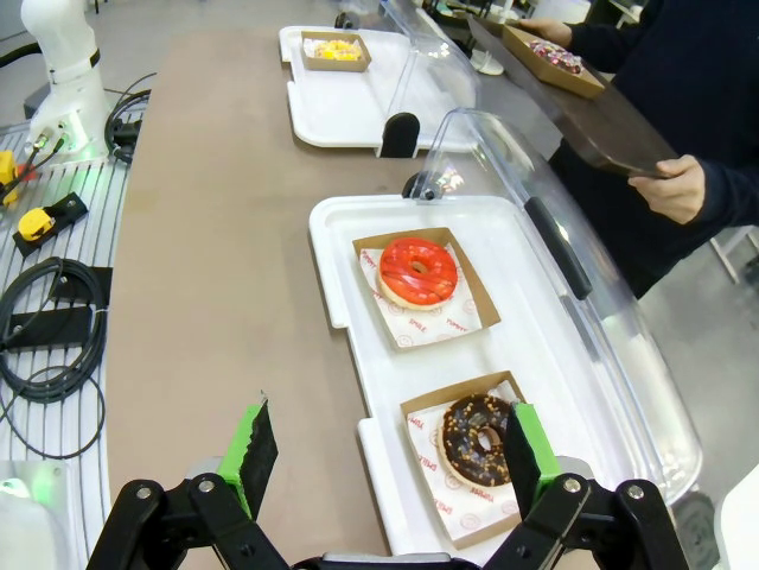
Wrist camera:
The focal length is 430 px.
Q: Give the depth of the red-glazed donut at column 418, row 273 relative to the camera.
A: about 47.1 cm
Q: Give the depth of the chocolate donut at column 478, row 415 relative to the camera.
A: about 39.2 cm
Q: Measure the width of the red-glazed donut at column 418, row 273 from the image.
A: about 8.8 cm
